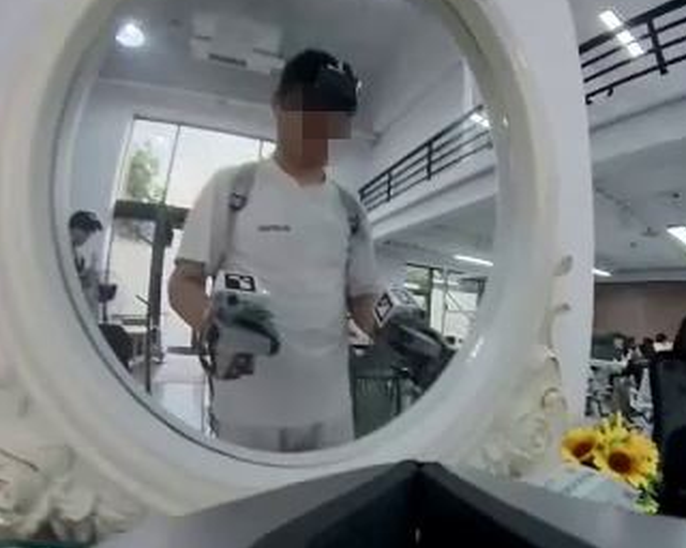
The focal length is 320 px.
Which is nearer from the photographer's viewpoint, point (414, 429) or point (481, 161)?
point (414, 429)

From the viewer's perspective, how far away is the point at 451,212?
0.34 meters

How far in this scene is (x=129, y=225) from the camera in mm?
235

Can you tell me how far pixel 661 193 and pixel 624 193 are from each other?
42.2cm

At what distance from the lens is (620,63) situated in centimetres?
196.2

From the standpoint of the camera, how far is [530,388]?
32.4 cm

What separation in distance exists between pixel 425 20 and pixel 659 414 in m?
1.40

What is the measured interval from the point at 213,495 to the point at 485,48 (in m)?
0.55

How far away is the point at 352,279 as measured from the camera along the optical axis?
11.78 inches

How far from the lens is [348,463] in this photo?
10.29 inches

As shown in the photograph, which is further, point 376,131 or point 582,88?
point 582,88

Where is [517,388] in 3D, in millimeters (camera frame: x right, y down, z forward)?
(193, 129, 313)

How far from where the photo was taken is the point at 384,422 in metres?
0.29

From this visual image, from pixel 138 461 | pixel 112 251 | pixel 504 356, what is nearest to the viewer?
pixel 138 461

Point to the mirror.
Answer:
(290, 193)

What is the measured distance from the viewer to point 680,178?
80.13 inches

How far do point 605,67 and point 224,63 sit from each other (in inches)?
138.08

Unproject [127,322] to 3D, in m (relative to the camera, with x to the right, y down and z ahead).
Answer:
(-0.162, 0.032, 0.228)
